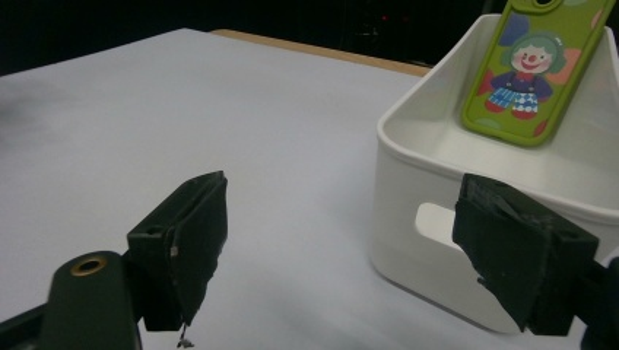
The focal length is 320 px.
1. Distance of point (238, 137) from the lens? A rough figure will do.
That's 315 mm.
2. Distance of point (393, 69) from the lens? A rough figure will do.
That's 507 mm.
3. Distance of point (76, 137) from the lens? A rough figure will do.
That's 323 mm.
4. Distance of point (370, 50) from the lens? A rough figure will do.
That's 1901 mm.
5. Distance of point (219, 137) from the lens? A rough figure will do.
That's 316 mm.
